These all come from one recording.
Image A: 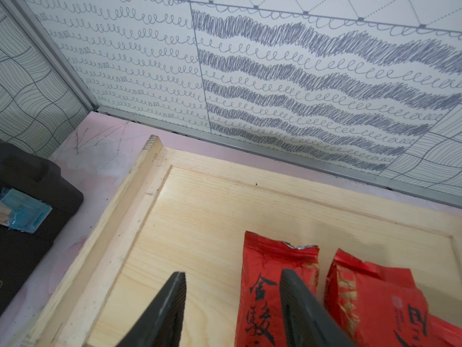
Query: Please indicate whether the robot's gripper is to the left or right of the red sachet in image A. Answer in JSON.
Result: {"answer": "left"}
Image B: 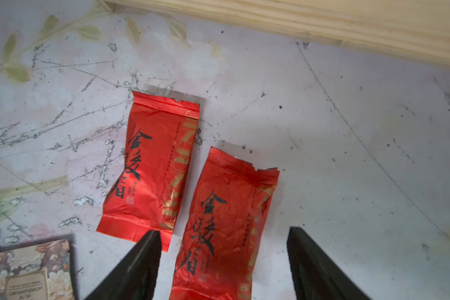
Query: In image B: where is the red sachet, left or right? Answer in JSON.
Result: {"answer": "left"}
